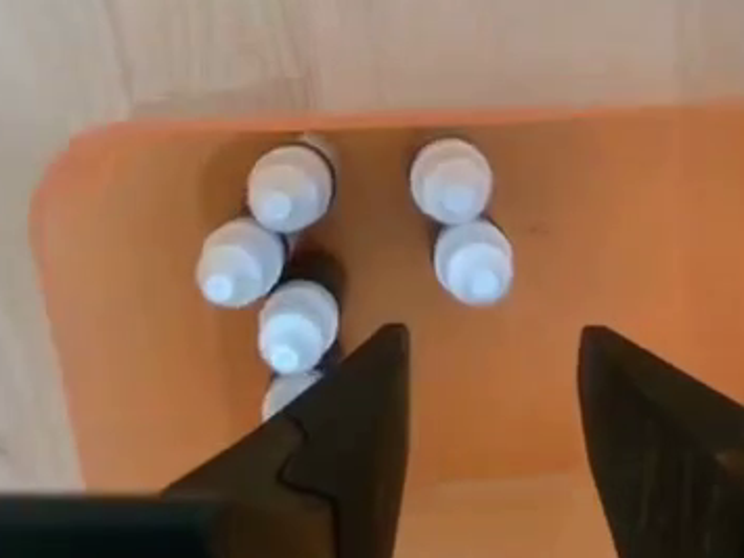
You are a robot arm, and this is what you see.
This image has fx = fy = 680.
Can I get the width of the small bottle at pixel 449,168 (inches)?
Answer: approximately 0.7 inches
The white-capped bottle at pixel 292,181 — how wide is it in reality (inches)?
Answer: approximately 0.7 inches
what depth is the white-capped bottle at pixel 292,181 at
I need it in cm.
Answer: approximately 13.8 centimeters
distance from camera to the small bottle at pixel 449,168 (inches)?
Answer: approximately 5.7 inches
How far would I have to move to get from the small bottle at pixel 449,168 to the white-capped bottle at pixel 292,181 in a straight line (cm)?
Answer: approximately 3.3 centimeters
